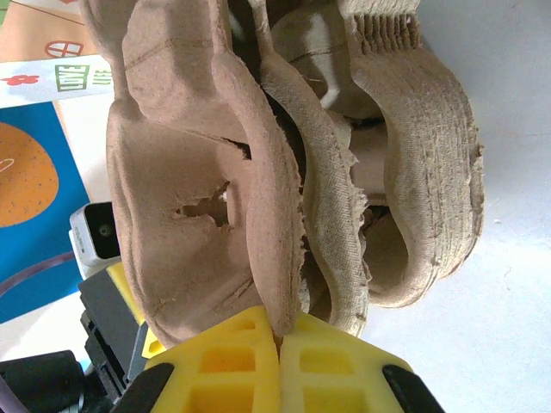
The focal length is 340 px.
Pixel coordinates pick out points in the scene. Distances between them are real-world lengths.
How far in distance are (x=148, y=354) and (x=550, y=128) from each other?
0.206m

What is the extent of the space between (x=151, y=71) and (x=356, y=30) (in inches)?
2.57

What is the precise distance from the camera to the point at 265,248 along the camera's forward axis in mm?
79

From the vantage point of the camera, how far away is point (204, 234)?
0.136m

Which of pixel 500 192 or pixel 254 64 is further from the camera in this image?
pixel 500 192

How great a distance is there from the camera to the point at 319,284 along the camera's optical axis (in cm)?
10.1

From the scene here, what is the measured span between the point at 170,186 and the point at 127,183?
16mm

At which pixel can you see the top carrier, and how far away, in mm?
[202, 172], 137 mm

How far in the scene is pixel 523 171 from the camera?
0.148m

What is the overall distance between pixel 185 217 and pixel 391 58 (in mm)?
94

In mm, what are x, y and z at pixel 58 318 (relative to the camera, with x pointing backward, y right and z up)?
(-573, -369, -192)

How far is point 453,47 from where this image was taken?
0.155m

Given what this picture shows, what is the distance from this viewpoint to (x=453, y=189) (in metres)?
0.111

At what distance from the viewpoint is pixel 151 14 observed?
0.089m

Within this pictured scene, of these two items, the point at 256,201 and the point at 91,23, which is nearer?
the point at 256,201

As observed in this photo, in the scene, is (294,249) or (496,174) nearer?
(294,249)

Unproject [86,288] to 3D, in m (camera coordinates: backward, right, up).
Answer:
(-0.184, -0.103, -0.045)

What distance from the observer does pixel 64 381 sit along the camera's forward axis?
23.0cm
